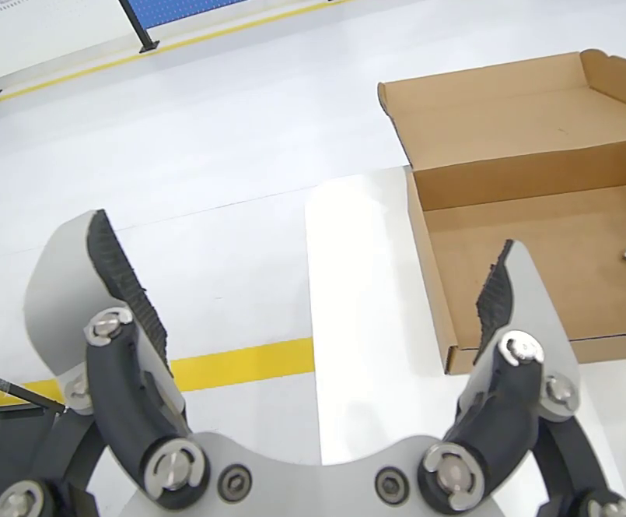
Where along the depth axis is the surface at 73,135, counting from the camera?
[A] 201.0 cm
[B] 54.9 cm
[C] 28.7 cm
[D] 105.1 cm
[A] 201.0 cm
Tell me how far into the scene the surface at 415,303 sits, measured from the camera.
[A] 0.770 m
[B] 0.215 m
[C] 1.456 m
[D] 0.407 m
[D] 0.407 m
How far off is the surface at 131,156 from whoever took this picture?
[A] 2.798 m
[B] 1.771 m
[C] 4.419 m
[B] 1.771 m
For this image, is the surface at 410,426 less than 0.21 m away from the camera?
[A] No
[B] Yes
[A] No
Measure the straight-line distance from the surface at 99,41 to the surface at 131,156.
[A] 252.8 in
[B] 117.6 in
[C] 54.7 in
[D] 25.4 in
[C] 54.7 in
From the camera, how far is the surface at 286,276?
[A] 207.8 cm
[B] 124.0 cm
[B] 124.0 cm
